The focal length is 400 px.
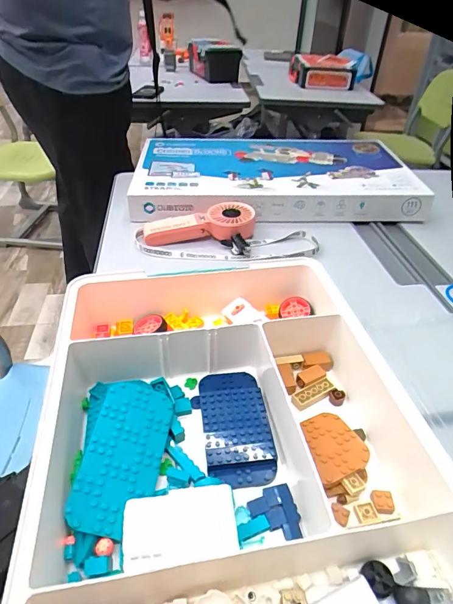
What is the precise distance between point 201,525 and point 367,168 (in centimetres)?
73.4

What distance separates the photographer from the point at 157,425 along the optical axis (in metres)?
0.36

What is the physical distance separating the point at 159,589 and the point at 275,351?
248 mm

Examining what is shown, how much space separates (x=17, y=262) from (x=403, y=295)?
5.203 ft

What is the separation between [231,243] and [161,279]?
20.1 centimetres

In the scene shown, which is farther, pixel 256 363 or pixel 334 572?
pixel 256 363

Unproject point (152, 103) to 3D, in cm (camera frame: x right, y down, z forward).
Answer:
(-25.6, -68.6, 138.4)

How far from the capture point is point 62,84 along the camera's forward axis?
0.86 metres

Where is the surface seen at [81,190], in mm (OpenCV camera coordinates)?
(-416, -320, 1145)

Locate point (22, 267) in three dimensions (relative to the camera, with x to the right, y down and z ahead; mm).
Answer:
(-843, -142, 1655)

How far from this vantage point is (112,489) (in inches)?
12.63

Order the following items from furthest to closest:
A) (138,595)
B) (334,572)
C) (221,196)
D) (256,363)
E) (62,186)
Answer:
(62,186) > (221,196) > (256,363) > (334,572) > (138,595)

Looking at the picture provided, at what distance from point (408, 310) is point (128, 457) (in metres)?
0.40

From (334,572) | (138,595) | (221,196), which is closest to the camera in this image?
(138,595)

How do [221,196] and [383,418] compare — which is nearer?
[383,418]

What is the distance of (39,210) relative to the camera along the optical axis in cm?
202.2

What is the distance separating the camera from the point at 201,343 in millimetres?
416

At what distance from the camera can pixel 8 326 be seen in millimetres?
1374

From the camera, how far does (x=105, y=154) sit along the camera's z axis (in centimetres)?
103.3

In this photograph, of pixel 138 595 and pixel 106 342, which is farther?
pixel 106 342

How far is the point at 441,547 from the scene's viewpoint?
11.45 inches

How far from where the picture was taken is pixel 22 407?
2.441 feet

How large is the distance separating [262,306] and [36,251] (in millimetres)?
1527
